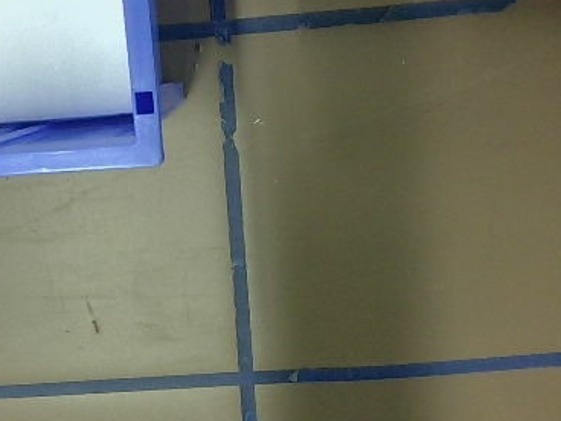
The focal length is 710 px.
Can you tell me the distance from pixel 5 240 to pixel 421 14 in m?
0.315

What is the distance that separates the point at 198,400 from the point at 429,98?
26.2 centimetres

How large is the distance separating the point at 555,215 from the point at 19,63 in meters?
0.360

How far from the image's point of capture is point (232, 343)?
19.56 inches

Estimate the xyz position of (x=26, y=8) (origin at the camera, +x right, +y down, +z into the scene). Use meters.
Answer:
(-0.154, -0.123, 0.413)

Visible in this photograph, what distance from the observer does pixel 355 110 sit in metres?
0.466

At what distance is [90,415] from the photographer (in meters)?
0.504

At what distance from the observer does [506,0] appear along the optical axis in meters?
0.456

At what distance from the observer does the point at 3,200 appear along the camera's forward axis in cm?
46.8

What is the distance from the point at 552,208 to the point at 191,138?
24.3 centimetres

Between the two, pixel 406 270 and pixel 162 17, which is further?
pixel 406 270

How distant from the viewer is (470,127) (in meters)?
0.472

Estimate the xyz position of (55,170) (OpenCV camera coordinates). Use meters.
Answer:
(-0.106, -0.019, 0.323)

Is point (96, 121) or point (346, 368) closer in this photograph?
point (96, 121)

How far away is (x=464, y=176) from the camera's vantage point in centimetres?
47.9

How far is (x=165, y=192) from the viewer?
0.472 m

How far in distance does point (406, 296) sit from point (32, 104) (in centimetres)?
27.8

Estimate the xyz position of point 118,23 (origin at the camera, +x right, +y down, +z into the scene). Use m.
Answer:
(-0.098, -0.113, 0.416)

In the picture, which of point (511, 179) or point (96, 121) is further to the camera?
point (511, 179)

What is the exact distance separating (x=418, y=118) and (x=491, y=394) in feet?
0.661

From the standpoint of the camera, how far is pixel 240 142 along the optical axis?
468 millimetres
